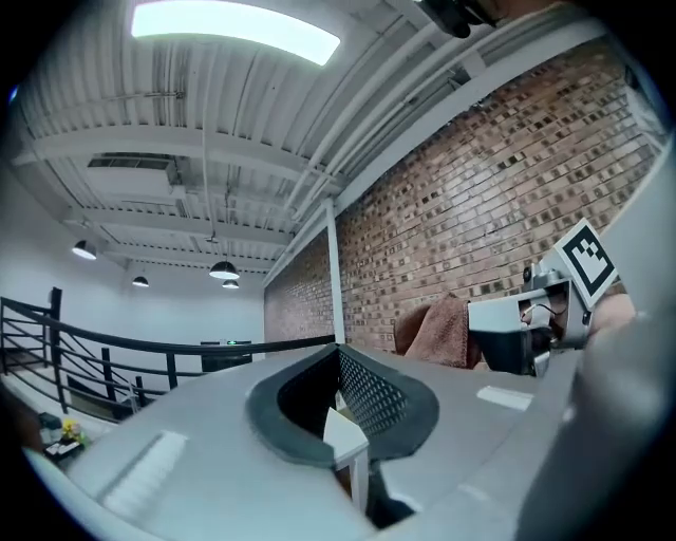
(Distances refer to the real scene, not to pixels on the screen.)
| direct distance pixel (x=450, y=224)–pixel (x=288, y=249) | 9.2 ft. |
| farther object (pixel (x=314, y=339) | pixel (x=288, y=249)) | Pixel (x=288, y=249). |
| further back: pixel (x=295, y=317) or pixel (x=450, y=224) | Pixel (x=295, y=317). |
